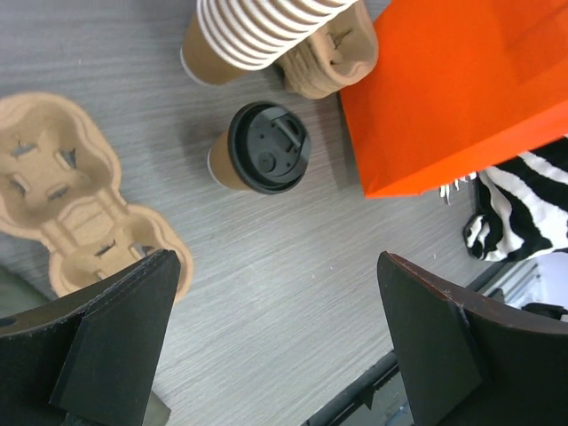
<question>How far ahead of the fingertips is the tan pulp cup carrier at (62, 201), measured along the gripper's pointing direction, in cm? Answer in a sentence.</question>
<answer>Looking down the gripper's axis, the fingertips are behind the tan pulp cup carrier at (62, 201) by 11.7 cm.</answer>
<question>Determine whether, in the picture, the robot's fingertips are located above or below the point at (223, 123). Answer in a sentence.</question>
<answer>In the picture, the robot's fingertips are below the point at (223, 123).</answer>
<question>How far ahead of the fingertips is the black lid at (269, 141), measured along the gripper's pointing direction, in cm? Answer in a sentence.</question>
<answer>Looking down the gripper's axis, the fingertips are behind the black lid at (269, 141) by 17.6 cm.</answer>
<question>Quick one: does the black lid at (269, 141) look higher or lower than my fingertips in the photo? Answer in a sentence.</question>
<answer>The black lid at (269, 141) is higher in the photo.</answer>
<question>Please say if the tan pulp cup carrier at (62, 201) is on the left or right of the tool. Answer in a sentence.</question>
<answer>Compared with the jaws, the tan pulp cup carrier at (62, 201) is off to the left.</answer>
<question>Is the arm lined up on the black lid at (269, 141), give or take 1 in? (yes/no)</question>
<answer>No</answer>
